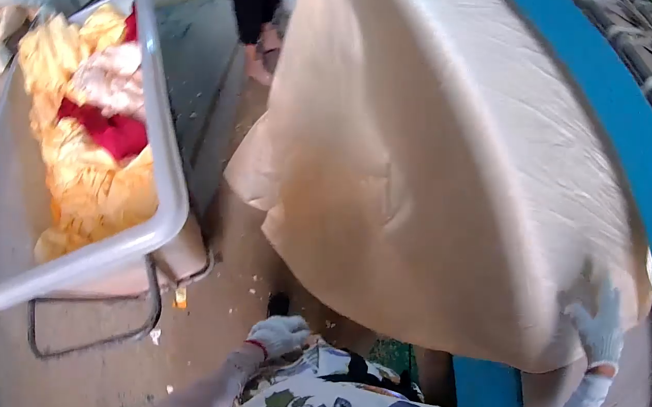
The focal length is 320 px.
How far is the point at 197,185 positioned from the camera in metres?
1.518

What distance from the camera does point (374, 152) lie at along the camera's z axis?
5.104 ft

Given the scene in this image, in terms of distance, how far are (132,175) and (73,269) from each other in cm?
36.8

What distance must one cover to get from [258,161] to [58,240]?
1039 millimetres

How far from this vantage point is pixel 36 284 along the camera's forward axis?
54.2 cm

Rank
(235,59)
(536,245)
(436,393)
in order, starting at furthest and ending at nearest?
(235,59) → (436,393) → (536,245)

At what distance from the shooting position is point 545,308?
1.374ft

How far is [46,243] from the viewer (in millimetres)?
741

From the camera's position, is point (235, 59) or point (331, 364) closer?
point (331, 364)

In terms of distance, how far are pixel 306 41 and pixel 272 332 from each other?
1.463m

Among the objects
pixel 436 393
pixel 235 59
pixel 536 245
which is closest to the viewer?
pixel 536 245

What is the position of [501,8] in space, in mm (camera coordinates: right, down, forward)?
(492, -511, 638)

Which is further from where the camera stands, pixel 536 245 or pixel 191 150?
pixel 191 150

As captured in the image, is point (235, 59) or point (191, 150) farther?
point (235, 59)

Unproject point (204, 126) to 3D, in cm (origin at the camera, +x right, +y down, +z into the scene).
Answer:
(-67.3, -42.9, 163.1)

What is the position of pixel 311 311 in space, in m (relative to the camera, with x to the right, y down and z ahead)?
(-0.058, 0.473, 1.326)

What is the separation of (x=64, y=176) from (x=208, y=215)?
30.23 inches

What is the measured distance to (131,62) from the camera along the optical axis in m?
0.946

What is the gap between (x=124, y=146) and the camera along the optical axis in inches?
33.18

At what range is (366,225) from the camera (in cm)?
142.2

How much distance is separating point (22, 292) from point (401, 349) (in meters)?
1.447

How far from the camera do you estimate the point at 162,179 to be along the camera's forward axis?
0.613 metres

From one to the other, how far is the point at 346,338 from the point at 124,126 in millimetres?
1176
